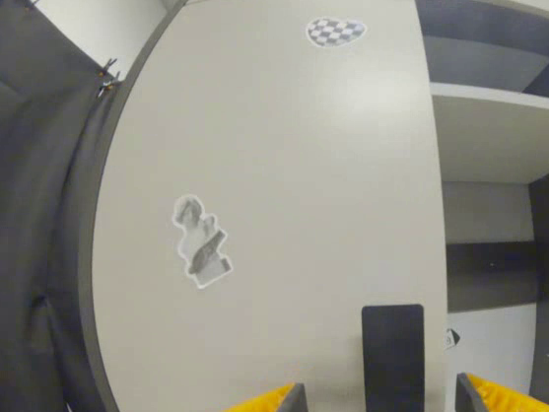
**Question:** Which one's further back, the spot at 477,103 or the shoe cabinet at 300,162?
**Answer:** the spot at 477,103

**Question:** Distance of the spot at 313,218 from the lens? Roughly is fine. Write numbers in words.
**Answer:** twenty centimetres

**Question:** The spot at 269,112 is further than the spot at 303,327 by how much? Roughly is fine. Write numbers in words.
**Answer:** five centimetres

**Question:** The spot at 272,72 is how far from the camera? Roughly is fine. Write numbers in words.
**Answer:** twenty-four centimetres

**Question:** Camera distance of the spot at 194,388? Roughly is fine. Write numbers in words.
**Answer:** nineteen centimetres

